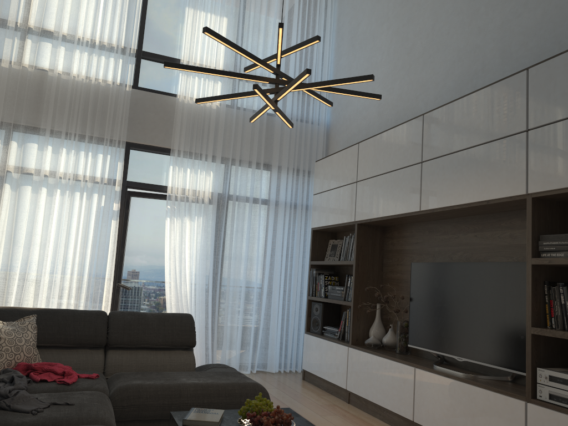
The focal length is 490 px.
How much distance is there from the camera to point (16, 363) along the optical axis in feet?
10.0

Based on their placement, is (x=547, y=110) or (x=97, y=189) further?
(x=97, y=189)

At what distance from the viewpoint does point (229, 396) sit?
121 inches

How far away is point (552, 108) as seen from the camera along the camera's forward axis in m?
2.81

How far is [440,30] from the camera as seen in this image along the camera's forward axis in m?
4.42

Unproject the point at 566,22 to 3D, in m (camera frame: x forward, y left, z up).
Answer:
(3.20, -1.84, 1.24)

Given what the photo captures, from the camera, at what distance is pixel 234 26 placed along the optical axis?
19.5 feet

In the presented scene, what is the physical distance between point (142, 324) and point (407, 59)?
137 inches

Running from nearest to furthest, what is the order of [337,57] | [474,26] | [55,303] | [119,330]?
[119,330] < [474,26] < [55,303] < [337,57]

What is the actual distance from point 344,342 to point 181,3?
174 inches

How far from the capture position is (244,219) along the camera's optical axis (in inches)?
227

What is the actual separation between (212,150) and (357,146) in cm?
172

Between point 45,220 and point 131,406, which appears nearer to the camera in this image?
point 131,406

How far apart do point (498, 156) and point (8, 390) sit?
3.06 m

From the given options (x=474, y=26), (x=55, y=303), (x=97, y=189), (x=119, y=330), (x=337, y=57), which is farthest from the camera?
(x=337, y=57)

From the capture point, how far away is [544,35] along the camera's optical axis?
3.35 meters

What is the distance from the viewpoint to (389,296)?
4.65 meters

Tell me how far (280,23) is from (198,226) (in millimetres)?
3488

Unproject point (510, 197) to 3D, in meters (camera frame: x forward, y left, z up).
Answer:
(3.05, -1.40, 0.10)

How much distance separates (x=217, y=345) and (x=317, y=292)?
1301mm

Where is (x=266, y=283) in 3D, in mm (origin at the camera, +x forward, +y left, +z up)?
(5753, 204, -827)

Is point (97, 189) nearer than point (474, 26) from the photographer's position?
No

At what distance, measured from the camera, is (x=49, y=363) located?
3079 mm
